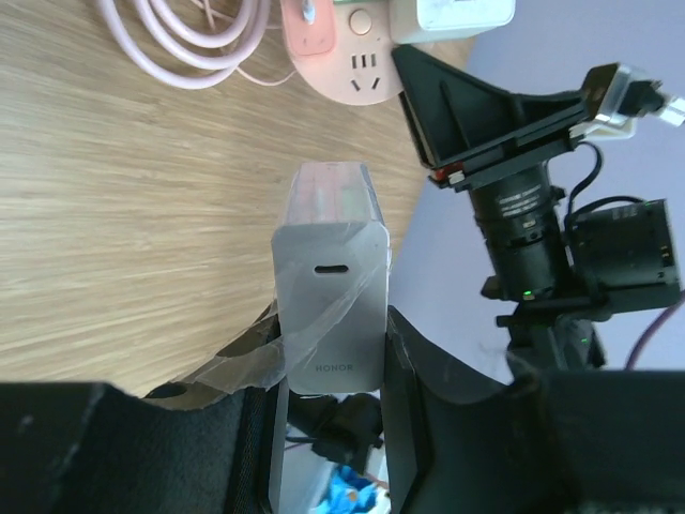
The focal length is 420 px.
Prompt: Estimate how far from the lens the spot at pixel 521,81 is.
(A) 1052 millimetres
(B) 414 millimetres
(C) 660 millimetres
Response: C

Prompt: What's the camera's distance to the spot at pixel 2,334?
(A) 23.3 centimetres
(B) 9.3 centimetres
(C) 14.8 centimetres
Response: A

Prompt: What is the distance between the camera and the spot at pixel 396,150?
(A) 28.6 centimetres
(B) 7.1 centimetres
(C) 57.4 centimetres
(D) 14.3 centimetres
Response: C

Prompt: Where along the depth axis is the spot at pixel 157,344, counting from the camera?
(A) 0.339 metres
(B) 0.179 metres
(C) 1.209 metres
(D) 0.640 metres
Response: A

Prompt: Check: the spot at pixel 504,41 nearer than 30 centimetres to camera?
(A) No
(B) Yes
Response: A

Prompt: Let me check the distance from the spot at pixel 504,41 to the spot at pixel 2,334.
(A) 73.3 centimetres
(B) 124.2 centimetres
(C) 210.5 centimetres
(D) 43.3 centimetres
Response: A

